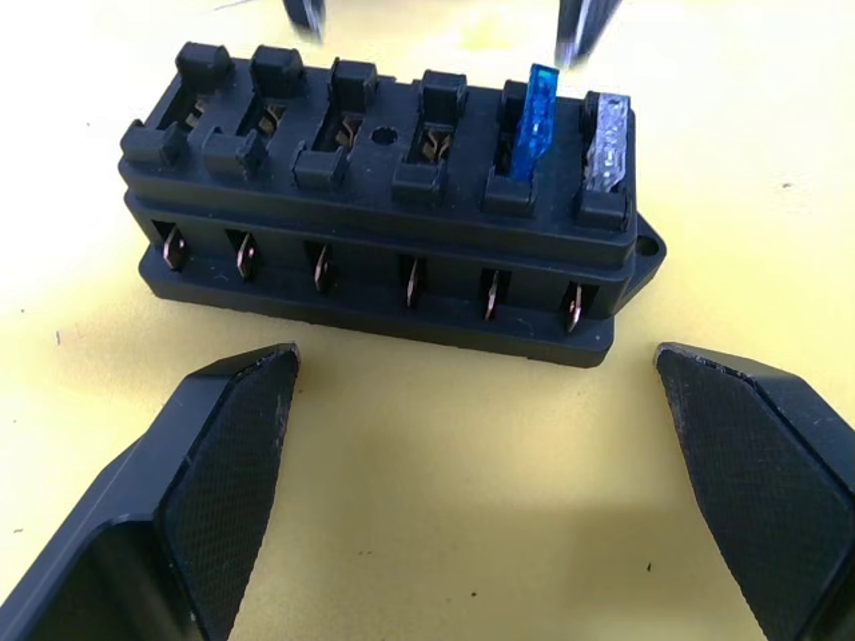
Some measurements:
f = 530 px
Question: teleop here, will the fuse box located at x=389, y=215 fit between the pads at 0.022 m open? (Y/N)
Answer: N

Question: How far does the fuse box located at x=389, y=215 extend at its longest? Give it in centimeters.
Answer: 10.2 cm

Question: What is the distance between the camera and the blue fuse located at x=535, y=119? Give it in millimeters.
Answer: 86 mm

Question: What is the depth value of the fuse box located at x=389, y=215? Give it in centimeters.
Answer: 8.4 cm

